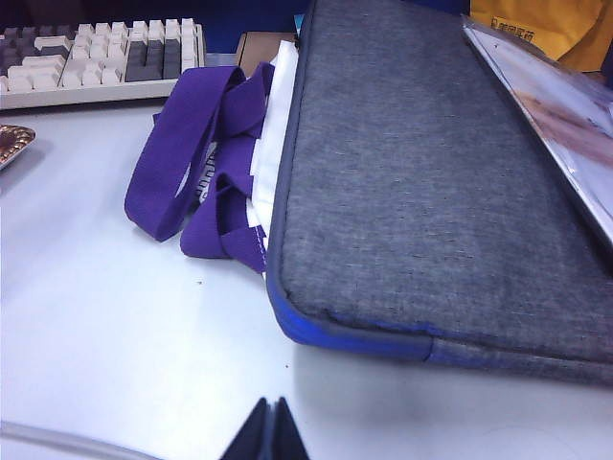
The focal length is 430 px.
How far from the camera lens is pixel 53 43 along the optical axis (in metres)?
0.501

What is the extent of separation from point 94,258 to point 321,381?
0.179 meters

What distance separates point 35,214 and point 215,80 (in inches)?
6.74

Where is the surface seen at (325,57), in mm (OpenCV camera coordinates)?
(11, -140, 359)

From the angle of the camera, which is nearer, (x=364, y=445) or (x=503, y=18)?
(x=364, y=445)

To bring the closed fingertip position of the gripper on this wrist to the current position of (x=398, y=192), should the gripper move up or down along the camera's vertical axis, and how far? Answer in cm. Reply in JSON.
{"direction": "up", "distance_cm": 5.9}

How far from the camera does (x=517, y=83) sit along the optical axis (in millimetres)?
338

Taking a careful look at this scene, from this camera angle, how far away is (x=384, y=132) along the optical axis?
29.7 centimetres

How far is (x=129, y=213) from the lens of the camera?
12.06 inches

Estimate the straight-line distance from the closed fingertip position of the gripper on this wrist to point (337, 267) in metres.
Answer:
0.118

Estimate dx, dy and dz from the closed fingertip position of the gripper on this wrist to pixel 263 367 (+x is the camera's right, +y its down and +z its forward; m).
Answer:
(-0.017, 0.038, 0.140)

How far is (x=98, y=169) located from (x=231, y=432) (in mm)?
275

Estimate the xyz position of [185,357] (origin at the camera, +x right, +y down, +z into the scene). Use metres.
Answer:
(-0.069, 0.071, 0.239)

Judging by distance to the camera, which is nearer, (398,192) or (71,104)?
(398,192)

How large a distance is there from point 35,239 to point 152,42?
29.8 cm

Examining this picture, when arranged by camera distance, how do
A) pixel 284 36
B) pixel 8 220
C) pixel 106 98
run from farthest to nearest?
pixel 284 36, pixel 106 98, pixel 8 220

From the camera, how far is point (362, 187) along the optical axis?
25.6 cm

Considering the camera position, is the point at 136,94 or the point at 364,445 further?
the point at 136,94

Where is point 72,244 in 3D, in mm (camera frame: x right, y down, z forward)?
(-169, 11, 309)

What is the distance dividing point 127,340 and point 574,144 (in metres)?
0.301

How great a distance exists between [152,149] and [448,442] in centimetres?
25.8

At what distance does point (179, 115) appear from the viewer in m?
0.315

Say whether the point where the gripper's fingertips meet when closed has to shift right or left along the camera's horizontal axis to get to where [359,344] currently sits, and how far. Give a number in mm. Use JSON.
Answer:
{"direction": "right", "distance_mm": 30}

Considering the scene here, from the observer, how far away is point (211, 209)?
0.283 meters

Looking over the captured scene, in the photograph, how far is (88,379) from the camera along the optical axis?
0.229 m

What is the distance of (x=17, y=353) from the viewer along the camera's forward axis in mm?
240

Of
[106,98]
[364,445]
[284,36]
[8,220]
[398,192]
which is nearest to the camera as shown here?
[364,445]
